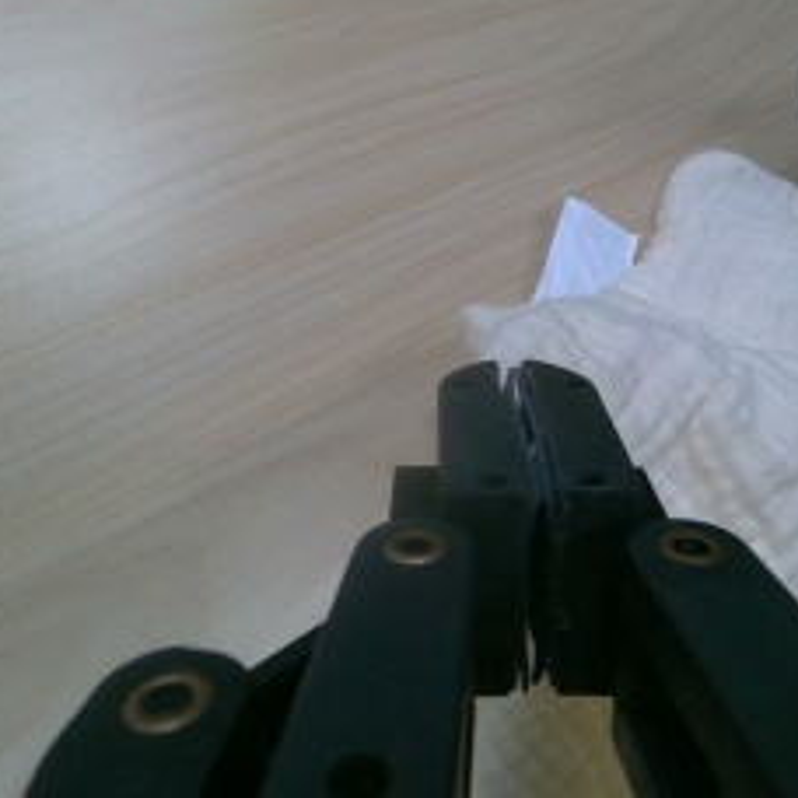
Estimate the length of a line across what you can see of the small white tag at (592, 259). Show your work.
Real size ≈ 2.6 cm
Endpoints: (552, 247), (625, 270)
Apparent size = √((625 − 552)² + (270 − 247)²) = 77 px
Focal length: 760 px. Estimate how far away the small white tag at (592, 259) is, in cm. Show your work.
Distance = focal length × real size / apparent size = 760 × 2.6 / 77 = 25.7 cm
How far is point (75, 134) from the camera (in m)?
0.249
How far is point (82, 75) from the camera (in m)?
0.270
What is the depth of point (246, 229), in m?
0.235
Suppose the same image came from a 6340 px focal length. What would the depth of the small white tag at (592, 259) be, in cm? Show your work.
Distance = focal length × real size / apparent size = 6340 × 2.6 / 77 = 214.1 cm
